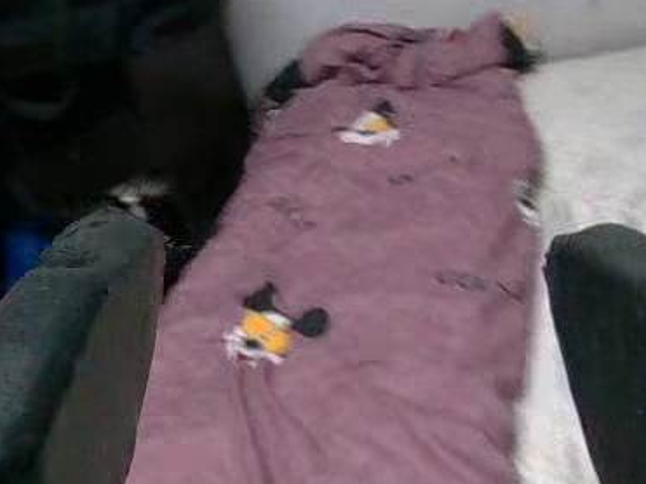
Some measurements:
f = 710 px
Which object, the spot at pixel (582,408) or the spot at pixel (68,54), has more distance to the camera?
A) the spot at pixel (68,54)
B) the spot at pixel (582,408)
A) the spot at pixel (68,54)
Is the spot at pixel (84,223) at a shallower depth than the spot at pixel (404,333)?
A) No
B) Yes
B) Yes
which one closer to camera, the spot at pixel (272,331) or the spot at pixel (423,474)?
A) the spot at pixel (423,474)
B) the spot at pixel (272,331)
A) the spot at pixel (423,474)
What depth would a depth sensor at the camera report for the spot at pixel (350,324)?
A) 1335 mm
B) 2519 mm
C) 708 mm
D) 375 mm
C) 708 mm
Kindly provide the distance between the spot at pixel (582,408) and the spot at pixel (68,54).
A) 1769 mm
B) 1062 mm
B) 1062 mm
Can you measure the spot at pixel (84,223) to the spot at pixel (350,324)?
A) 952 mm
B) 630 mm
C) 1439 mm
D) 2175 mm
B) 630 mm
